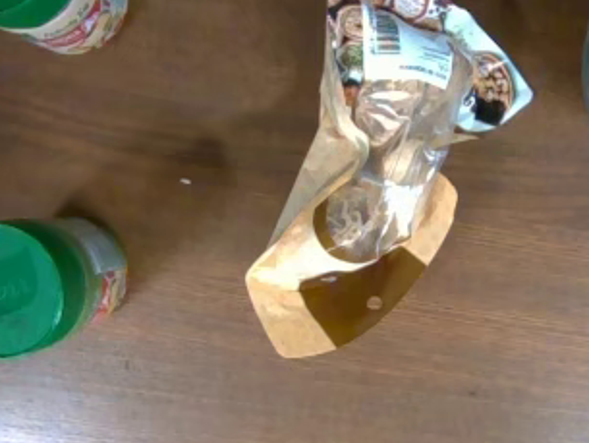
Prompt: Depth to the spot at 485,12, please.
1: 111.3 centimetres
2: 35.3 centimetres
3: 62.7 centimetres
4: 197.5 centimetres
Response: 2

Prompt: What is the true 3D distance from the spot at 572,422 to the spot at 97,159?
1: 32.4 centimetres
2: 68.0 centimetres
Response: 1

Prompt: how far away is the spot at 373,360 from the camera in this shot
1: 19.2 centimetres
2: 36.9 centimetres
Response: 2

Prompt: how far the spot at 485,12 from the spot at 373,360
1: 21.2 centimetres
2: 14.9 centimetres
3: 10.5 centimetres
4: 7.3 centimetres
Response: 1

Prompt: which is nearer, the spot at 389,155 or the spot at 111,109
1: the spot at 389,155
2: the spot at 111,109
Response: 1

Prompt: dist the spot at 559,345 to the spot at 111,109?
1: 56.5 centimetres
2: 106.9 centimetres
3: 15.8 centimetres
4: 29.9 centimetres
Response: 4

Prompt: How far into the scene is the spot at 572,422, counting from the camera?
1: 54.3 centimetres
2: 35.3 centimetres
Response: 2

